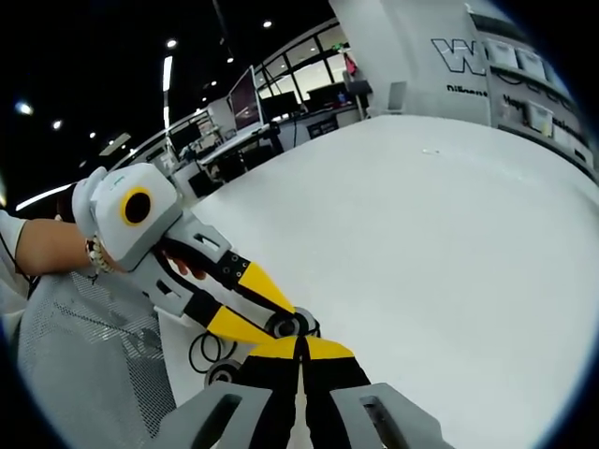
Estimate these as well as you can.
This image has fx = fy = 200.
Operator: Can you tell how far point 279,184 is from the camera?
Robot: 39.4 cm
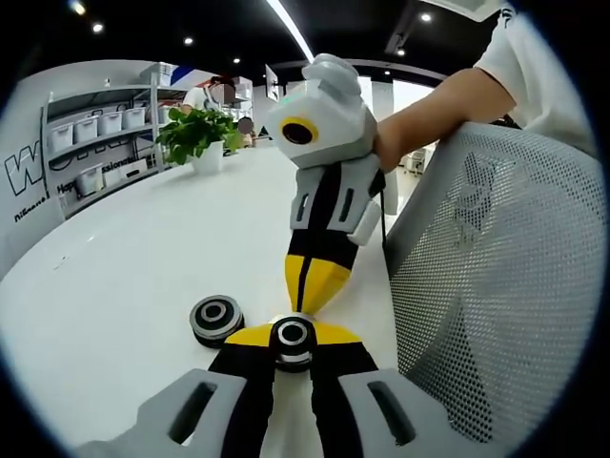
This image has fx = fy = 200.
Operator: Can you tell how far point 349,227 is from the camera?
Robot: 13.3 cm
